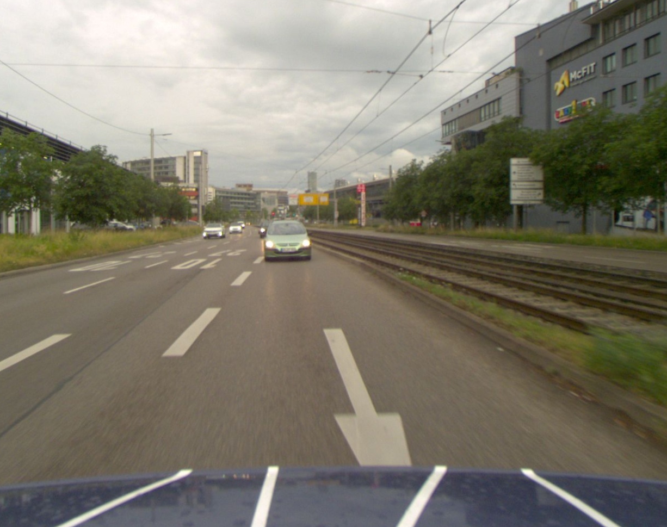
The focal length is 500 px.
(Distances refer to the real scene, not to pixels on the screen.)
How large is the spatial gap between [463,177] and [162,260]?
39.6 metres

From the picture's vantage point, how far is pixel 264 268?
16302 millimetres

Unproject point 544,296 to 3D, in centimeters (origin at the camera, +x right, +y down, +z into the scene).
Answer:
(421, 62, 1087)

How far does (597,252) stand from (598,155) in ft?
37.5

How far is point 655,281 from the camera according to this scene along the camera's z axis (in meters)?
13.3

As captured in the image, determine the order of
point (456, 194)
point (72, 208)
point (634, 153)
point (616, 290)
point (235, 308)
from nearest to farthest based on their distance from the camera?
point (235, 308) < point (616, 290) < point (634, 153) < point (72, 208) < point (456, 194)

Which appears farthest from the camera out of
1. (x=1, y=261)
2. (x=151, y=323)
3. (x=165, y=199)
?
(x=165, y=199)

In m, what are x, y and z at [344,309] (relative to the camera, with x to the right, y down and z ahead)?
(0.12, 0.80, 9.19)

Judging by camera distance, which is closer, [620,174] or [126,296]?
[126,296]

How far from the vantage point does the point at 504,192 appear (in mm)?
44942

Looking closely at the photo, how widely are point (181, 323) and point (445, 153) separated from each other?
198 feet

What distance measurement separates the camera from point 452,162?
54634mm

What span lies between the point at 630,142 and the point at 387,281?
25322mm

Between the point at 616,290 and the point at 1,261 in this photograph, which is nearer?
the point at 616,290

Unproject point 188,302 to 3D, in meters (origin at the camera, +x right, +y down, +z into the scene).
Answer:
(-3.06, 0.79, 10.09)

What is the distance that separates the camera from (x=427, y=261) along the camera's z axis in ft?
63.2

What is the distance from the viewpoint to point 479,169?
157ft

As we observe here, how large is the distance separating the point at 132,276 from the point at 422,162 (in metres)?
61.1

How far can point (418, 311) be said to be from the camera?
8878 millimetres

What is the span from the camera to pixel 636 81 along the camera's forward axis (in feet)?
158

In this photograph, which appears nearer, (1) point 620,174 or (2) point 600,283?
(2) point 600,283

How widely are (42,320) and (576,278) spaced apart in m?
13.5

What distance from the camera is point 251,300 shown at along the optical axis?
1015 centimetres
